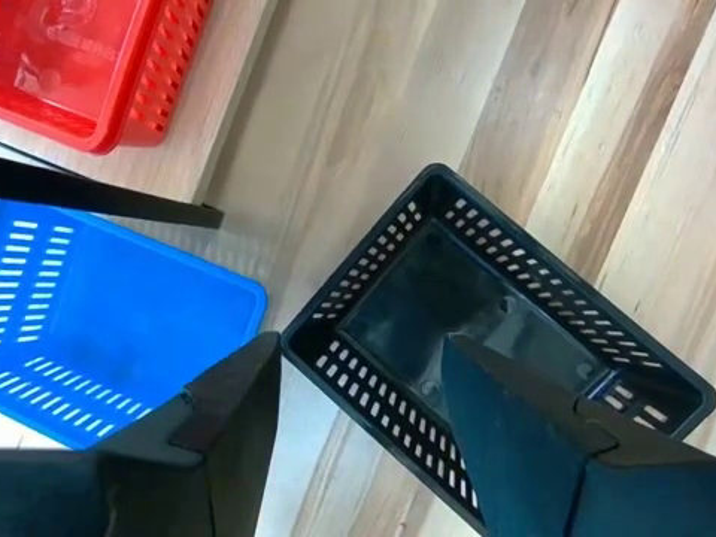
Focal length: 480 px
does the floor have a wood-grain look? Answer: Yes, it does.
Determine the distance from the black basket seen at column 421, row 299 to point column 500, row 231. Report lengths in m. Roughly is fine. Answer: 0.07
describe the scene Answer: Several plastic baskets with slotted sides are seen from above, around a wood-look floor and a raised wooden surface. One of them sits partly under the dark gripper fingers at the bottom of the frame. A dark bar juts in from the left edge.
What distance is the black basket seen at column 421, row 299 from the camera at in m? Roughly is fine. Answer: 0.27
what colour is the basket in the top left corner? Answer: It's red.
